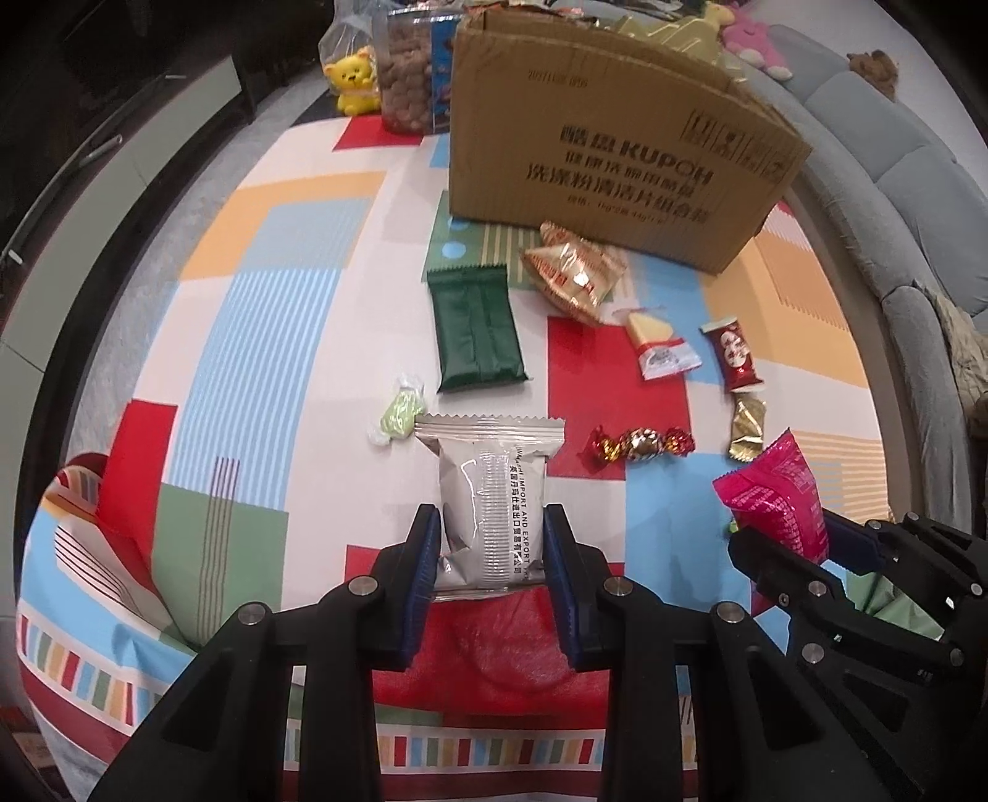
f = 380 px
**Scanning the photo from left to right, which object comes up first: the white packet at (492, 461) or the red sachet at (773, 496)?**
the white packet

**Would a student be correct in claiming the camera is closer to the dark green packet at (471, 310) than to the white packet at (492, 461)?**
no

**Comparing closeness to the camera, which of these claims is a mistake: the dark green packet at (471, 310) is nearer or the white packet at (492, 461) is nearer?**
the dark green packet is nearer

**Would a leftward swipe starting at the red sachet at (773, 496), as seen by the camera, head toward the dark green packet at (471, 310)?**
yes

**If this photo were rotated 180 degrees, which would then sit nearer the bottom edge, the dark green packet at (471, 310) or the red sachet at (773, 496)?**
the dark green packet

